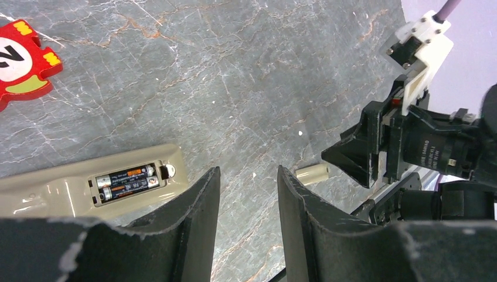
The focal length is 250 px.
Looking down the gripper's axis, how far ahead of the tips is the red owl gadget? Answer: 3.0 inches
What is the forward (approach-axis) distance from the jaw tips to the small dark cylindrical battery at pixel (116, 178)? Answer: 1.0 inches
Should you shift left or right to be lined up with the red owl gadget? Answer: left
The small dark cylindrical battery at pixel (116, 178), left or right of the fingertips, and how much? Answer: left 4.2 inches
